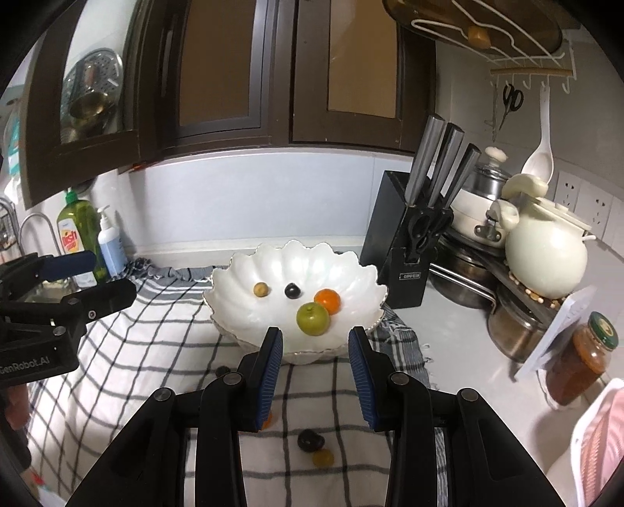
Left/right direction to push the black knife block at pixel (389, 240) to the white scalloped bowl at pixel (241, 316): left.
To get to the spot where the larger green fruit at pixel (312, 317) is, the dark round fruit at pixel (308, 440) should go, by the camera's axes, 0.4 centimetres right, 11.0 centimetres up and 13.2 centimetres forward.
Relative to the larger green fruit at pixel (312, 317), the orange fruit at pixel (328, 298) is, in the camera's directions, 2.4 centimetres right, 2.1 centimetres up and 4.7 centimetres forward.
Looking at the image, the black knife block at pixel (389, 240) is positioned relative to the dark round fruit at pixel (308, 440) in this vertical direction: up.
